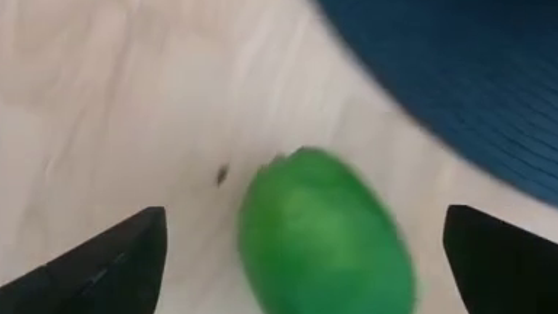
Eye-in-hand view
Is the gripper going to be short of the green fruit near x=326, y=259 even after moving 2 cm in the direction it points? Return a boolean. False
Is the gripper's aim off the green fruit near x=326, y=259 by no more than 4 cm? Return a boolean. True
